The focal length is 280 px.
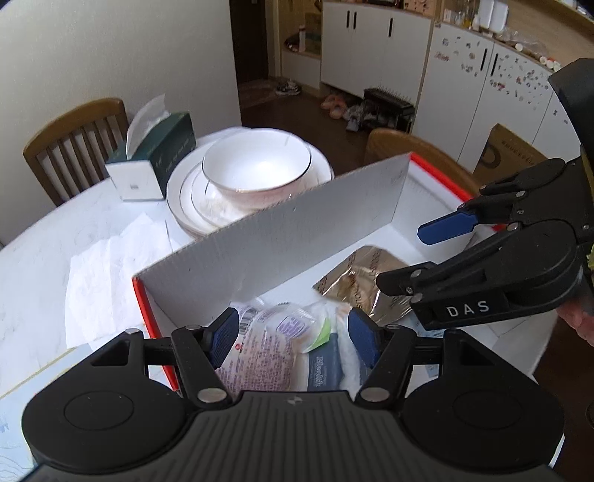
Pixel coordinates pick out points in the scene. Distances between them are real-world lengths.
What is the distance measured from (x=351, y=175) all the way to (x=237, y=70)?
2868 mm

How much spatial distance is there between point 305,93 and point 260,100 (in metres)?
0.472

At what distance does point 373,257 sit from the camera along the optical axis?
25.1cm

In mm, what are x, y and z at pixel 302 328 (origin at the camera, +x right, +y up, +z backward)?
(6, -59, -197)

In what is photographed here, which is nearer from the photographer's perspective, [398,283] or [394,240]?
[398,283]

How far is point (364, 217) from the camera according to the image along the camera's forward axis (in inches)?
11.41

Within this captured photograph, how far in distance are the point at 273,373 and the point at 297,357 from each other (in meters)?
0.028

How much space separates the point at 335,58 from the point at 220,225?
88.98 inches

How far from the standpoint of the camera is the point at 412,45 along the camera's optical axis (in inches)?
51.89

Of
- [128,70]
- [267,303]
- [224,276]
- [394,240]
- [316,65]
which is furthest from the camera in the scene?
[316,65]

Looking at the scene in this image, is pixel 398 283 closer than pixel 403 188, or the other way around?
pixel 398 283

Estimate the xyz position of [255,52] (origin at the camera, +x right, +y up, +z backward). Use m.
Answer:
(-0.405, 2.026, -2.363)

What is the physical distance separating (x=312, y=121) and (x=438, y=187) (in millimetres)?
2029

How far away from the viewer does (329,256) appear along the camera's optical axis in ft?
0.992

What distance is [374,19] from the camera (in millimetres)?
1396

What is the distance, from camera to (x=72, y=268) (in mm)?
294

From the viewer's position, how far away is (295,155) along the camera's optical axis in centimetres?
29.8

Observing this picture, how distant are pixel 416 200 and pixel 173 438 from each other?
0.298 metres

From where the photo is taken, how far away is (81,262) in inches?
11.79

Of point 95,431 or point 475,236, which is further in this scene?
point 475,236

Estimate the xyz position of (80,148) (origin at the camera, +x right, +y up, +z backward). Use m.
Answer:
(-0.816, 0.377, -0.781)

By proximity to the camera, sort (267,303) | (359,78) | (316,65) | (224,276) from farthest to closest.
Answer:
(316,65)
(359,78)
(267,303)
(224,276)

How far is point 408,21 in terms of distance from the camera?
1.226 metres
